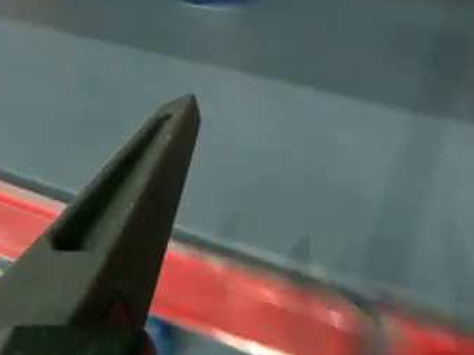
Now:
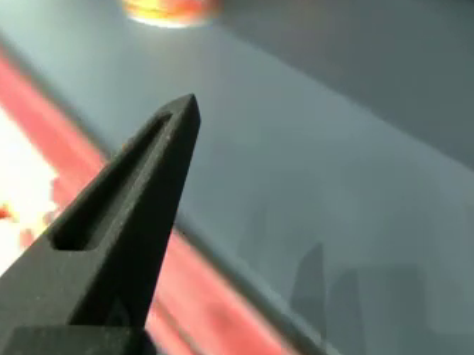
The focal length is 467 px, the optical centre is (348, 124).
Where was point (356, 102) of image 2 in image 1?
[44, 28]
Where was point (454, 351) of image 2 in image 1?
[104, 151]
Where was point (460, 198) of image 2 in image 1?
[123, 68]
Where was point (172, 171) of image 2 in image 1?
on the gripper
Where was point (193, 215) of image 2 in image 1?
out of view
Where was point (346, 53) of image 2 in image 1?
out of view
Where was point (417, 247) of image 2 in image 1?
[84, 103]
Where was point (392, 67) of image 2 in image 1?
[80, 0]
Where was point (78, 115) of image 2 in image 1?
out of view
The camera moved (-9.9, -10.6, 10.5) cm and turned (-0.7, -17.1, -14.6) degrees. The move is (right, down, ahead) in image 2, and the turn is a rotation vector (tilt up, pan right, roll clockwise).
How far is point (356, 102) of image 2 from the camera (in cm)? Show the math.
Match in image 1: (44, 28)
Lens distortion: small
With the camera's turn undone = (44, 28) rotated by (0.7, 17.1, 14.6) degrees = (242, -14)
Parallax in y = -14 − 102 = -116 px
Pixels from centre = -14 − 124 = -138 px
Depth = (focal length × move down − pixels from centre × move ahead) / parallax = (467 × (-10.6) − (-138) × 10.5) / (-116) = (-4950.2 − (-1449)) / (-116) = -3501.2 / (-116) = 30.2 cm
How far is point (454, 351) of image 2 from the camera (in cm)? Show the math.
Match in image 1: (104, 151)
Lens distortion: small
With the camera's turn undone = (104, 151) rotated by (0.7, 17.1, 14.6) degrees = (262, 103)
Parallax in y = 103 − 351 = -248 px
Pixels from centre = 103 − 124 = -21 px
Depth = (focal length × move down − pixels from centre × move ahead) / parallax = (467 × (-10.6) − (-21) × 10.5) / (-248) = (-4950.2 − (-220.5)) / (-248) = -4729.7 / (-248) = 19.1 cm
